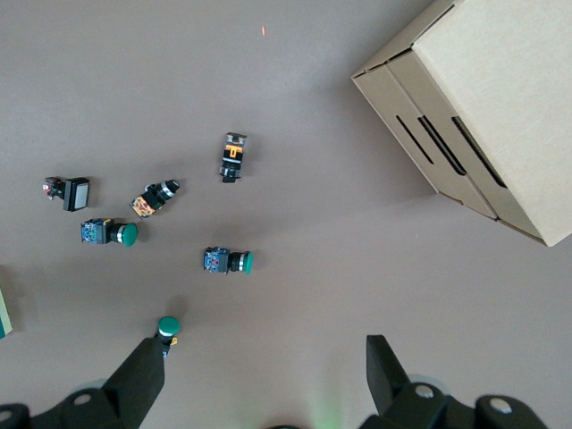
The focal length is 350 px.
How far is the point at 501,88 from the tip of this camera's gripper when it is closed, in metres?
0.292

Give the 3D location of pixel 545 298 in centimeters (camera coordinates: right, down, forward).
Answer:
(48.4, 15.5, 64.4)

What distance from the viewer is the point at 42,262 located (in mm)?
589

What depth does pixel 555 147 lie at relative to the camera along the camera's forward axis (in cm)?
31.2

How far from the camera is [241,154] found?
0.523 meters

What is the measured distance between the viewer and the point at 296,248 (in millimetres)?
599

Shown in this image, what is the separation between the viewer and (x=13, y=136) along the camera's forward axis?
20.87 inches

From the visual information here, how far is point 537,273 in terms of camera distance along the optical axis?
630mm

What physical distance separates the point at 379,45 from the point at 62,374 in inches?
31.82

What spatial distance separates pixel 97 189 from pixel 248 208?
9.69 inches

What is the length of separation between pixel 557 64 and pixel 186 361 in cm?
69.0

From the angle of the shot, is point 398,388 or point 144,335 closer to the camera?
point 398,388

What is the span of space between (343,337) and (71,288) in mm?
500

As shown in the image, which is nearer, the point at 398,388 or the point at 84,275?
the point at 398,388

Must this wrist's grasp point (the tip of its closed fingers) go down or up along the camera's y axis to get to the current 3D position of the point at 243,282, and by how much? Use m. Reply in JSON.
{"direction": "down", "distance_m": 0.059}

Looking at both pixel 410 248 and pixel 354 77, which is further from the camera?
pixel 410 248

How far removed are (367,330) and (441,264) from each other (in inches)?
7.17

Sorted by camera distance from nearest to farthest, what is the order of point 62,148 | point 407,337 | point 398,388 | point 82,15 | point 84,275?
point 398,388 < point 82,15 < point 62,148 < point 84,275 < point 407,337

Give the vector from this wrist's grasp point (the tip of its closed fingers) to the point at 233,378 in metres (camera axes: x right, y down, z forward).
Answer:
(-0.095, 0.257, 0.506)

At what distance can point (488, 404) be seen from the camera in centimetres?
9.7

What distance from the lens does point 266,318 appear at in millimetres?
636

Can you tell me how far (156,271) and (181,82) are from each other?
316 millimetres

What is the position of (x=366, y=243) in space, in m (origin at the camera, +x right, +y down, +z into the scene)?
(0.137, 0.048, 0.601)

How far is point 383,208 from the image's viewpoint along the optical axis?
1.920 feet

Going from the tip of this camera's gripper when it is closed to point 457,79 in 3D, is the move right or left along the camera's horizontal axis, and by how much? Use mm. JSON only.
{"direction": "right", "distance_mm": 156}

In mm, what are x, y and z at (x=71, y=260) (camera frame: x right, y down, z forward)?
(-374, 77, 590)

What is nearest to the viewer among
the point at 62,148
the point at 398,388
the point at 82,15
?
the point at 398,388
